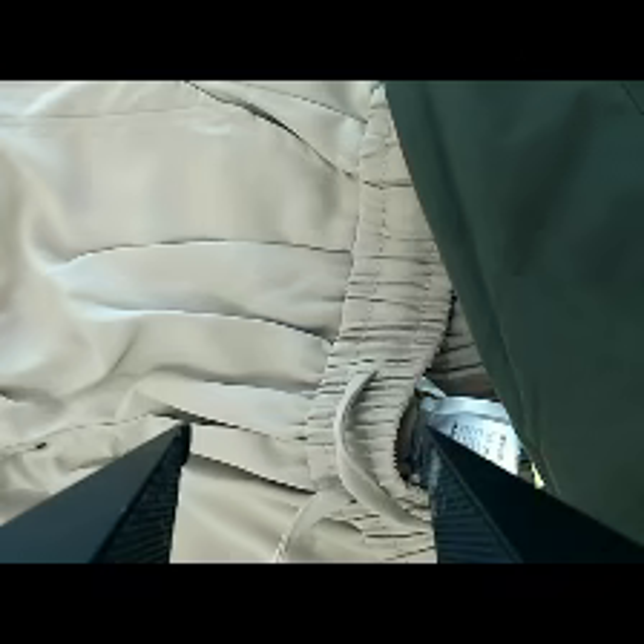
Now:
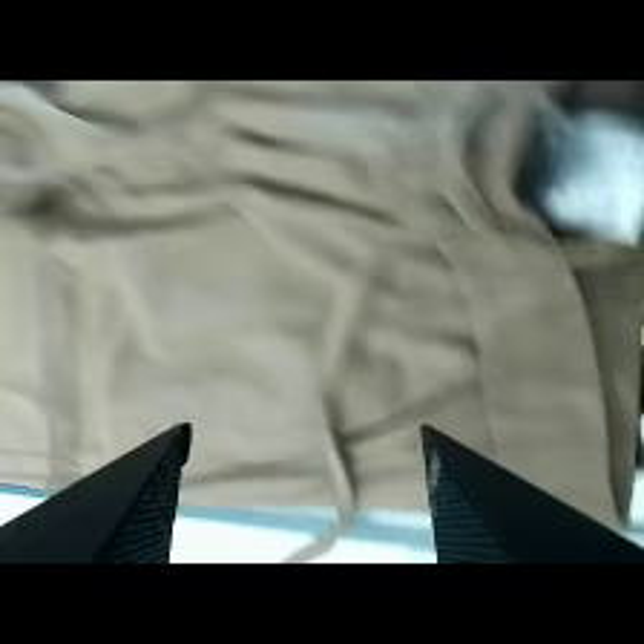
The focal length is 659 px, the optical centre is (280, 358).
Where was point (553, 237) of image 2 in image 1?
hidden
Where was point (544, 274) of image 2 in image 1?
hidden
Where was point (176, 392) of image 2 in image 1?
out of view
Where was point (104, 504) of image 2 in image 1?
on the gripper
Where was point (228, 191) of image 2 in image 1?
hidden
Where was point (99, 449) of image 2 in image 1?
out of view
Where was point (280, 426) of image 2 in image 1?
out of view
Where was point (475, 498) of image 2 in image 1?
on the gripper
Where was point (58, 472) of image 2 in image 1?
out of view
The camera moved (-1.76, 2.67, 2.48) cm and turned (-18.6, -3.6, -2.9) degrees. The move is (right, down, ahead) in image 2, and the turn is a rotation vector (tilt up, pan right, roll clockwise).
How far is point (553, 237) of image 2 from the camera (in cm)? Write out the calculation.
Match in image 1: hidden, so can't triangulate
Depth by eye ~ 29.1 cm
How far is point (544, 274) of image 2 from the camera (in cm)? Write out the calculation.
Match in image 1: hidden, so can't triangulate
Depth by eye ~ 29.6 cm
